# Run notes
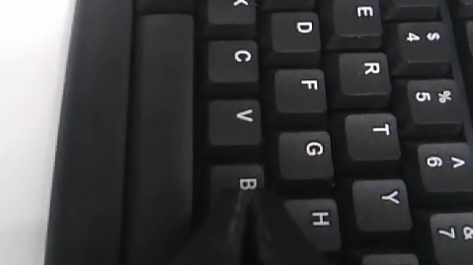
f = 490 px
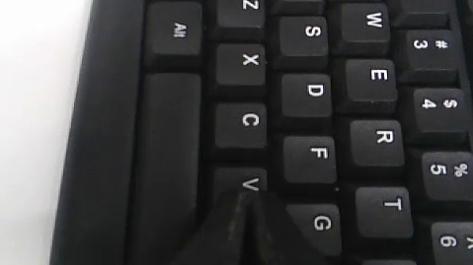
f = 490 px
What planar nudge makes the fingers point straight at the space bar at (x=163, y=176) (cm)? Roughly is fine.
2 centimeters to the left and 1 centimeter up.
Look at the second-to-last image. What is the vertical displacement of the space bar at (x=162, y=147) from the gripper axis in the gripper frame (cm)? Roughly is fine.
2 centimeters up.
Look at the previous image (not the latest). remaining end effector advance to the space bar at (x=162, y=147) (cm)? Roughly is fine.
2 centimeters.
